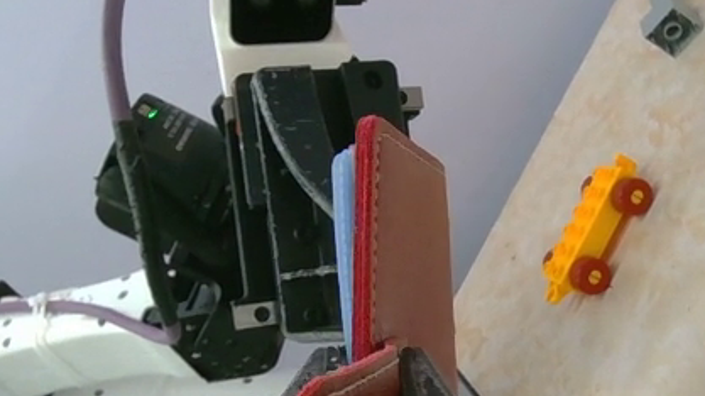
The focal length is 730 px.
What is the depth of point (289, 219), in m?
0.267
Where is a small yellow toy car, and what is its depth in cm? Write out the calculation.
Pixel: (617, 197)
Edges: (563, 296), (633, 163)
Apparent span = sqrt((633 - 563)**2 + (296 - 163)**2) = 150 px
Real span ~ 11.1 cm
Distance from the camera = focal length * real span / apparent span = 730 * 11.1 / 150 = 54.0 cm
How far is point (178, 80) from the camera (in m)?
0.739
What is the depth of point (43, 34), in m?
0.701
